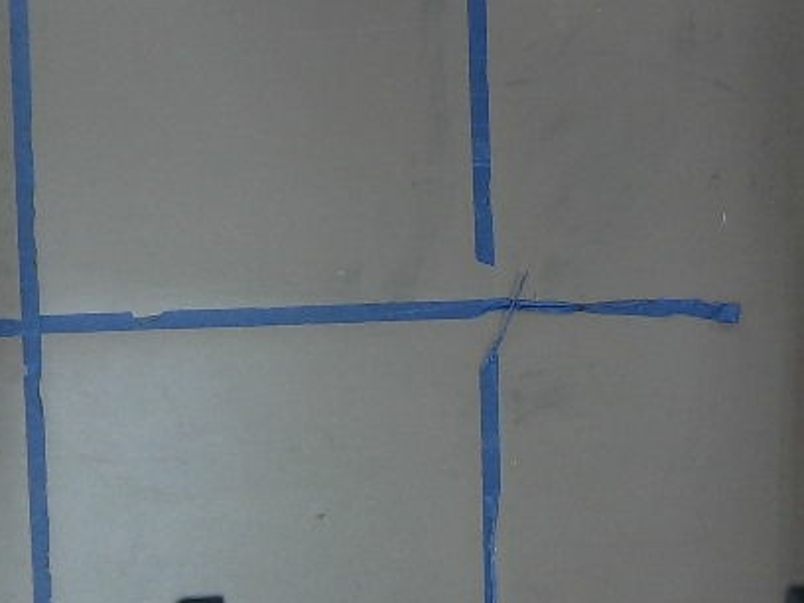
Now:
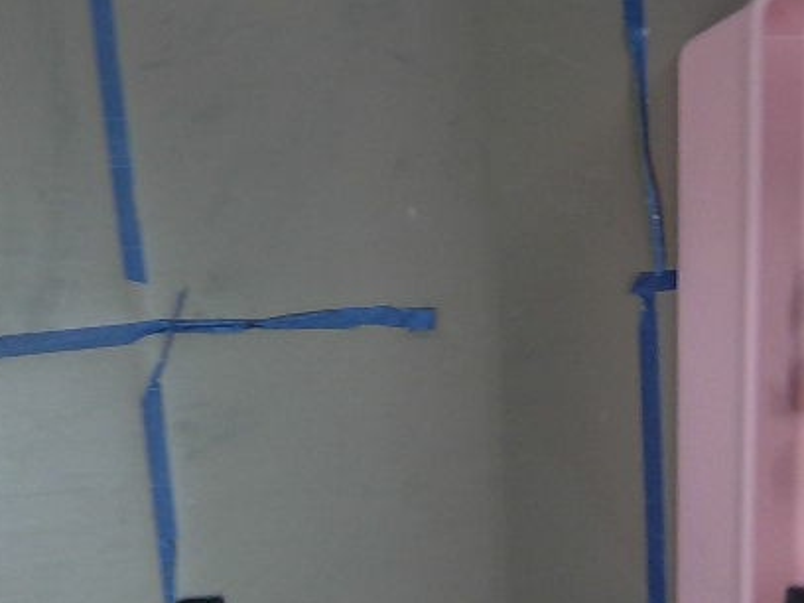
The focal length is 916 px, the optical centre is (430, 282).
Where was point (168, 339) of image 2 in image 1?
[508, 316]
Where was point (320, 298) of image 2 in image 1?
[640, 288]
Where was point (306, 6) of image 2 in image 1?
[647, 42]
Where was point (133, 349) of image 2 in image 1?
[478, 322]
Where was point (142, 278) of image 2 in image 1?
[491, 261]
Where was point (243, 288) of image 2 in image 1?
[575, 276]
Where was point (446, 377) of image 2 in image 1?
[746, 366]
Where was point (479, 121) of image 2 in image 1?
[787, 143]
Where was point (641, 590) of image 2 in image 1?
out of view
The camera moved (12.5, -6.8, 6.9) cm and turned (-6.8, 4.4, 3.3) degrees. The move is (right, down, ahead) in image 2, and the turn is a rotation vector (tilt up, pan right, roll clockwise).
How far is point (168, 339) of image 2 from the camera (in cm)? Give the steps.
In image 1: (508, 316)
Lens distortion: small
Corrected for the turn = (508, 316) rotated by (6.8, -4.4, -3.3) degrees = (436, 205)
Parallax in x = 436 - 168 = 268 px
Pixels from centre = 436 - 430 = 6 px
Depth = (focal length * move right - pixels from centre * move ahead) / parallax = (916 * 12.5 - 6 * 6.9) / 268 = (11450 - 41.4) / 268 = 11408.6 / 268 = 42.6 cm
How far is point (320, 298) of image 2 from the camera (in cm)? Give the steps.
In image 1: (640, 288)
Lens distortion: small
Corrected for the turn = (640, 288) rotated by (6.8, -4.4, -3.3) degrees = (565, 170)
Parallax in x = 565 - 320 = 245 px
Pixels from centre = 565 - 430 = 135 px
Depth = (focal length * move right - pixels from centre * move ahead) / parallax = (916 * 12.5 - 135 * 6.9) / 245 = (11450 - 931.5) / 245 = 10518.5 / 245 = 42.9 cm
